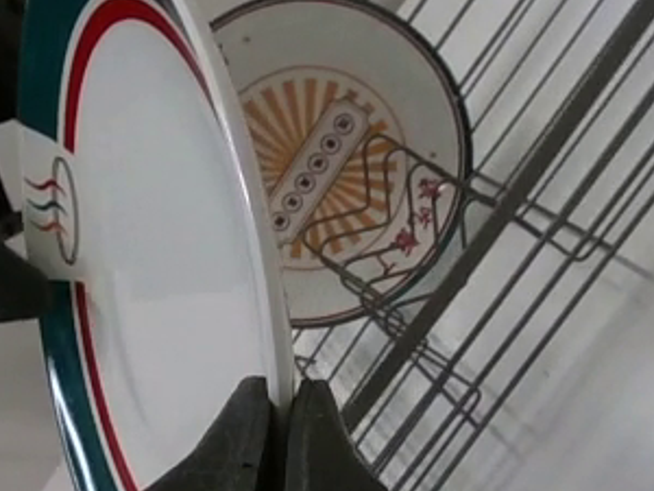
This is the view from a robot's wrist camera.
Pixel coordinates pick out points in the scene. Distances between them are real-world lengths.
Q: How far apart, point to point, are pixel <482, 372> and pixel <635, 308>?
A: 7.9 centimeters.
Q: Give me the depth of pixel <463, 369>.
A: 48.0 centimeters.
Q: Check which of pixel <480, 463> and pixel <164, 273> is farther from the camera.
A: Pixel <480, 463>.
Q: Tell me the distance from the viewpoint to pixel <424, 208>.
A: 52.8 centimeters.
Q: How far into the scene is pixel <635, 308>, counting from the camera?
A: 41.3 centimeters.
